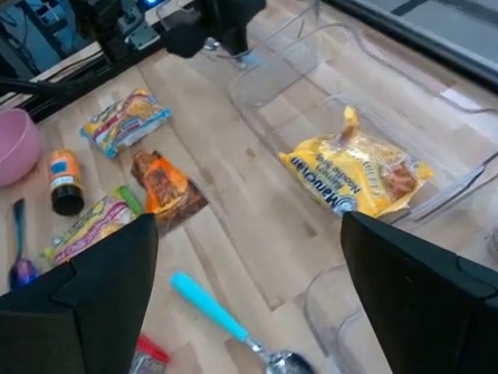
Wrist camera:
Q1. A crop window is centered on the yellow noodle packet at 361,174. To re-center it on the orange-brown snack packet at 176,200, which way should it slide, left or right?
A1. left

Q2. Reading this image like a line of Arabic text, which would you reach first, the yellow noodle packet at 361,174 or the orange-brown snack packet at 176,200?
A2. the yellow noodle packet

